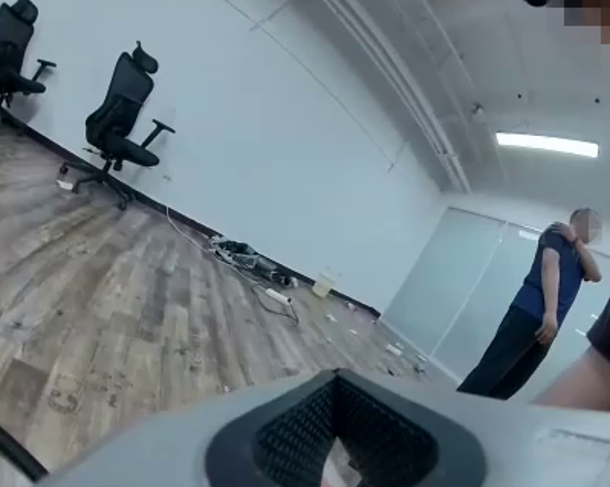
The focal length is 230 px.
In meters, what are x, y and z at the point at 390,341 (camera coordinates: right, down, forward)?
(1.089, 1.261, 2.691)

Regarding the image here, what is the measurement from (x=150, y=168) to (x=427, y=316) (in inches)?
158.19

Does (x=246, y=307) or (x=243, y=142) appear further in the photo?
(x=243, y=142)

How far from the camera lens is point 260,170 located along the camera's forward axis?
248.7cm

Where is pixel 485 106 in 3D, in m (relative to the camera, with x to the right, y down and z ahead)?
(2.616, -2.134, 2.601)

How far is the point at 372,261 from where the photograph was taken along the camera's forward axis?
11.657ft

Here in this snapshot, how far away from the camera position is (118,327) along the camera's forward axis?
647mm

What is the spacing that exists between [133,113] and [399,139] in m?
3.270

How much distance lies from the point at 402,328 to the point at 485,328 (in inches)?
50.80

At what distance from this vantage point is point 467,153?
11.420ft

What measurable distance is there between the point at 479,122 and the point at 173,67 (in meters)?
4.127

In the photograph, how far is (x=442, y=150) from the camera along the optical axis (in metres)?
3.019

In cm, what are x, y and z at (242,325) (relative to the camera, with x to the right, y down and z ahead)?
(-33.4, 42.8, 115.9)

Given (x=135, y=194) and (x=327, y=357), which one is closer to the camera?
(x=327, y=357)

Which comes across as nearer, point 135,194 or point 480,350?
point 135,194

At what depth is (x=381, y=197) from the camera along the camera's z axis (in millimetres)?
3283

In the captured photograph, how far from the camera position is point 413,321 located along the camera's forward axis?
330.6 cm

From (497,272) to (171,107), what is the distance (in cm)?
436.8

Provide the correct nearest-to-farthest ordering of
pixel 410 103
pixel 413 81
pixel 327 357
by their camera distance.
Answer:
pixel 327 357
pixel 413 81
pixel 410 103

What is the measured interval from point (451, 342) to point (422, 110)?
3.213m

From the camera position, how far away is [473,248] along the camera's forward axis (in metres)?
3.047

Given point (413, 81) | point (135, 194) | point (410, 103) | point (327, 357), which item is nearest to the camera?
point (327, 357)

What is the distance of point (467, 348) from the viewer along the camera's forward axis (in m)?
2.485
